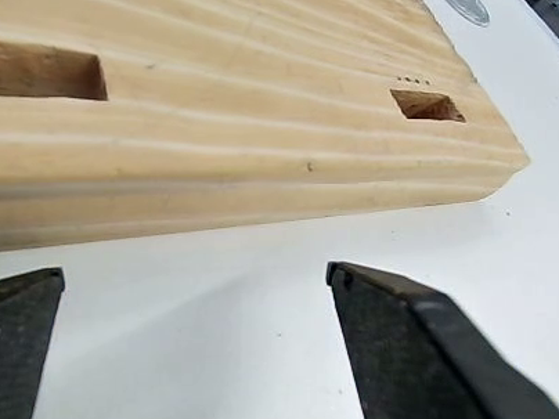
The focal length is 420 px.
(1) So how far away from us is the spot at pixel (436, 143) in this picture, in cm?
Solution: That's 17.1 cm.
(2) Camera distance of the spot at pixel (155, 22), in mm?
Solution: Close to 114 mm.
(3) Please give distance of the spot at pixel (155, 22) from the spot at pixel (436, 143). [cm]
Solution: About 11.1 cm.
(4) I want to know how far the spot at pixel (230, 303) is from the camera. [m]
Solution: 0.123 m from the camera.
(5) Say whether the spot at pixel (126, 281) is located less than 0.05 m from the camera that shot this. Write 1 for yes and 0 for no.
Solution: 0
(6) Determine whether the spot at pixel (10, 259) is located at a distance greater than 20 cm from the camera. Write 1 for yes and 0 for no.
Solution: 0
